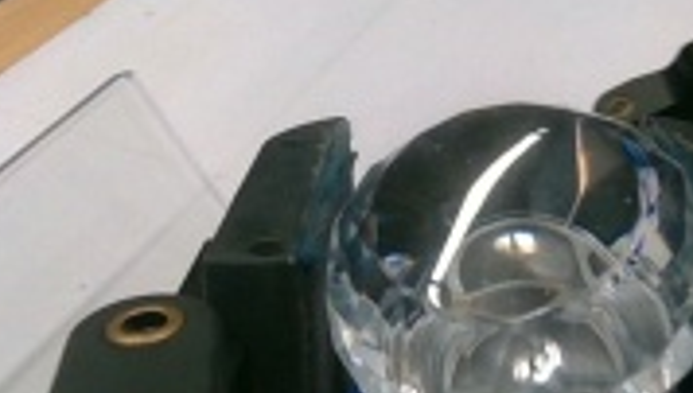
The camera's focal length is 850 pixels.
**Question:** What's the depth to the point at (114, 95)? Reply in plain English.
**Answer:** The depth of the point at (114, 95) is 23.5 centimetres.

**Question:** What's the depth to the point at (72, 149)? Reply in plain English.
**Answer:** The depth of the point at (72, 149) is 22.8 centimetres.

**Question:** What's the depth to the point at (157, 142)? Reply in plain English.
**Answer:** The depth of the point at (157, 142) is 24.7 centimetres.

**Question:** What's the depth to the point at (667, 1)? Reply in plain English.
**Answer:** The depth of the point at (667, 1) is 38.8 centimetres.

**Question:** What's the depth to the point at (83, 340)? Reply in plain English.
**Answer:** The depth of the point at (83, 340) is 7.9 centimetres.

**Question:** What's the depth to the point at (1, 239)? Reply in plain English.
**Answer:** The depth of the point at (1, 239) is 21.7 centimetres.

